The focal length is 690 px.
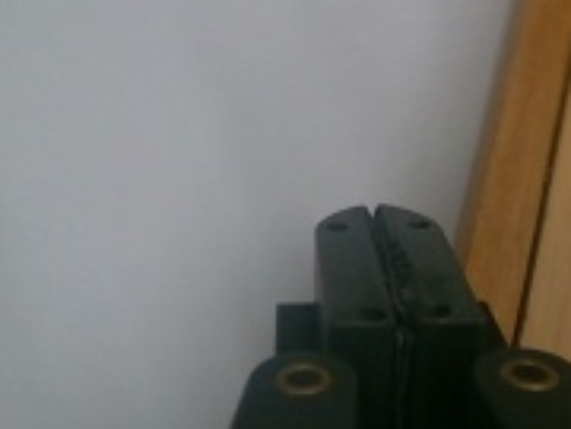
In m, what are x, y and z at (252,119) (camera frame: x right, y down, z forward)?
(-0.006, -0.018, 0.129)

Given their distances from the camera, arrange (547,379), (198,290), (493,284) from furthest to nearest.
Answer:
(198,290), (493,284), (547,379)

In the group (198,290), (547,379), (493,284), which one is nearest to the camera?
(547,379)

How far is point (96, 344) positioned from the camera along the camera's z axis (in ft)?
0.373

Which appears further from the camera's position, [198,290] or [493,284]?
[198,290]

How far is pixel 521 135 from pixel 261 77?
1.99 inches

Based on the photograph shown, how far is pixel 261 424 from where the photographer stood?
0.205ft

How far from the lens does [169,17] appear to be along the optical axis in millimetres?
137

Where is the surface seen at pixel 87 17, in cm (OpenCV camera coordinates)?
(-3.9, -3.9, 13.6)

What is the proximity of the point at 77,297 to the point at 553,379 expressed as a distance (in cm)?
7.8

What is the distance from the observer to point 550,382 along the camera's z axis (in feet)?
0.220

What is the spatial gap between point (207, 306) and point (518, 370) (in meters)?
0.059

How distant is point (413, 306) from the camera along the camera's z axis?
7.7cm

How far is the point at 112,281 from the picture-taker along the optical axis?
0.117 metres

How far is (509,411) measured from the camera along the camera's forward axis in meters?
0.063

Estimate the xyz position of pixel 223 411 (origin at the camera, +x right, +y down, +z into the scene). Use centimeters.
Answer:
(-1.0, 3.1, 11.0)

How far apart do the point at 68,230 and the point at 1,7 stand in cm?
5.0

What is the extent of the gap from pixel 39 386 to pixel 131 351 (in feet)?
0.050

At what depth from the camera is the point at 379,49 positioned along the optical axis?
0.134 meters

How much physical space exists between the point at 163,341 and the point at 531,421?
0.220 ft

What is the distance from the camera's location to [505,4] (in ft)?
0.454

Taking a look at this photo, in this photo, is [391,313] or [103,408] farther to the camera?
[103,408]

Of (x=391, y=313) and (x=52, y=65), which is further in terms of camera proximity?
(x=52, y=65)
